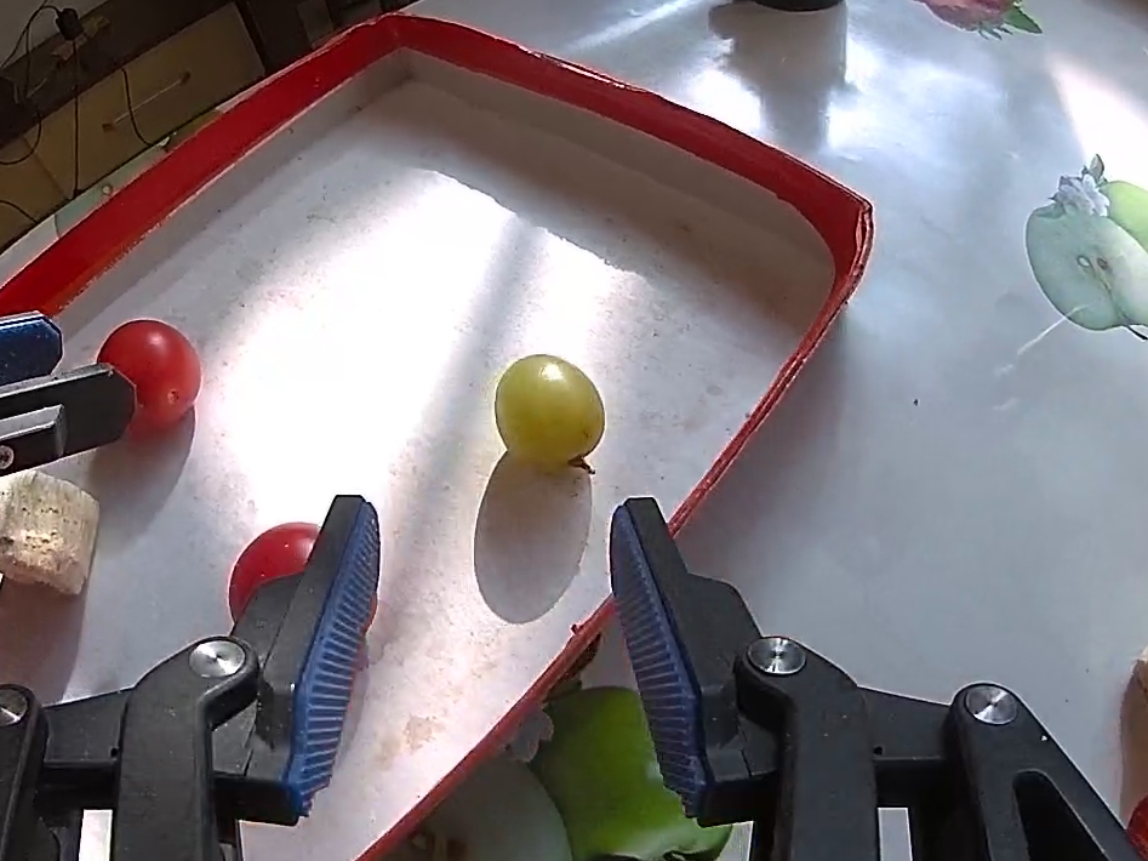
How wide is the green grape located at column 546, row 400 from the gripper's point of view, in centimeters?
around 2.5 centimeters
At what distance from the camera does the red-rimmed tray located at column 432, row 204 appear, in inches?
around 9.7 inches
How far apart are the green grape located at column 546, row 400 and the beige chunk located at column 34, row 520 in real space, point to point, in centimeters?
around 13.0 centimeters
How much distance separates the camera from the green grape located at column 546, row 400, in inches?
around 6.6 inches
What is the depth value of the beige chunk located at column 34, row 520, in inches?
around 6.2 inches
